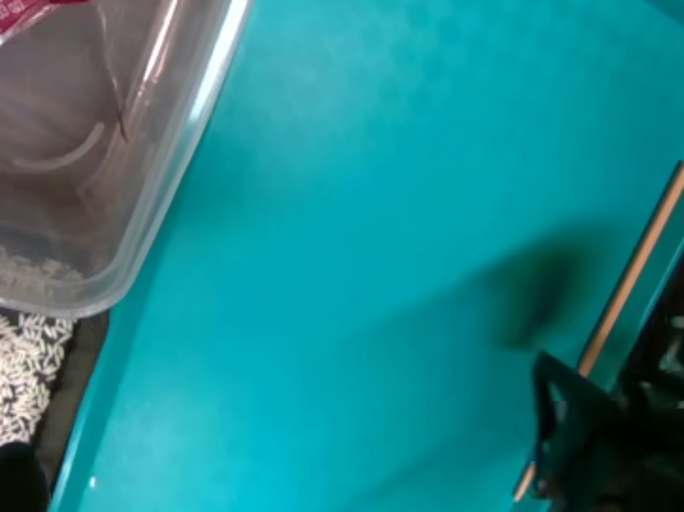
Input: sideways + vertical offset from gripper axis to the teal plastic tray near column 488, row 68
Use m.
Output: 0.077 right; 0.023 up
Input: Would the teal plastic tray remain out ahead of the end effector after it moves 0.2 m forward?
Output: yep
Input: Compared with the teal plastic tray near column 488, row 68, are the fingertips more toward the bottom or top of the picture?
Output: bottom
